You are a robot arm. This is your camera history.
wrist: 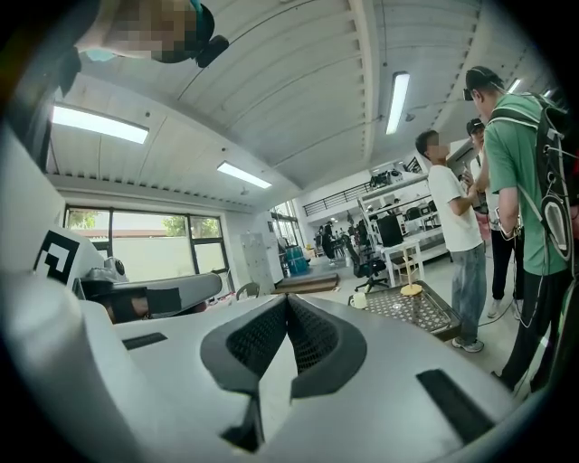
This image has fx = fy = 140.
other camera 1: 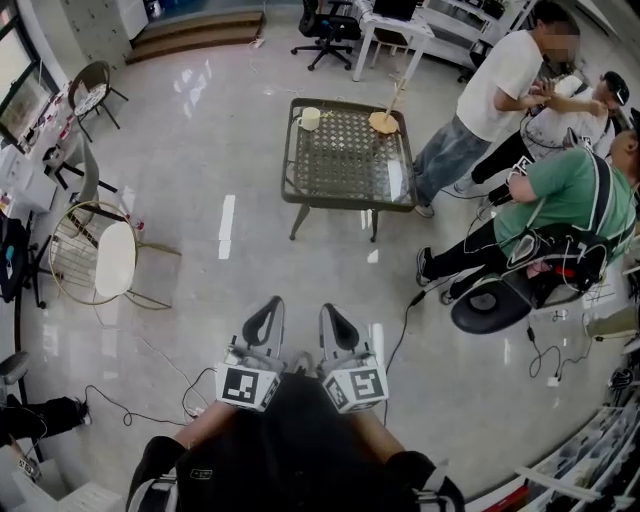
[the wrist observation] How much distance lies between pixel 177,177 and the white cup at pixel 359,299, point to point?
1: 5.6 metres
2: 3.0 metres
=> 2
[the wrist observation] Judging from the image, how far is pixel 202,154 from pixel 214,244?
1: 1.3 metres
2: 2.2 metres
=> 2
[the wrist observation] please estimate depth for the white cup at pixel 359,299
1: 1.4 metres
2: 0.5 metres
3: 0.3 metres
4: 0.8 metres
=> 4
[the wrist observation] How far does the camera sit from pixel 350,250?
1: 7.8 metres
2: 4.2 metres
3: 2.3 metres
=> 3
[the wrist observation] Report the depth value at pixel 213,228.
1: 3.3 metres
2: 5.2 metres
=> 1
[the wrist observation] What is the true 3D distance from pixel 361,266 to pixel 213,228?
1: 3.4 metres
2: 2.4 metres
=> 1
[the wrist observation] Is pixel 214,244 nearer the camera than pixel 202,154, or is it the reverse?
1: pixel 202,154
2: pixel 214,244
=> 1
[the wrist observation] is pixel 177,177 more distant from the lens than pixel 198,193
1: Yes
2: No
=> 2
